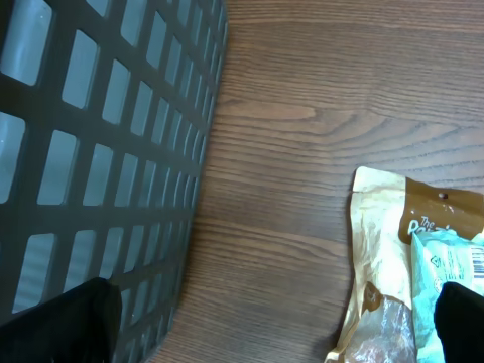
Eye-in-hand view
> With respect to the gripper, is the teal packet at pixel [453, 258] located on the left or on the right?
right
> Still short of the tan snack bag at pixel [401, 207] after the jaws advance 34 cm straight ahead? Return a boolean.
False
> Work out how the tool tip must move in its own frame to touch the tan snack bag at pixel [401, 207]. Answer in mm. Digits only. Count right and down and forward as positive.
[109, 66, 165]
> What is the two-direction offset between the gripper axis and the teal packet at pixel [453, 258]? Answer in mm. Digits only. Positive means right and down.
[138, 88]
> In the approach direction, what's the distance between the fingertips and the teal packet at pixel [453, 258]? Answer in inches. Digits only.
4.9
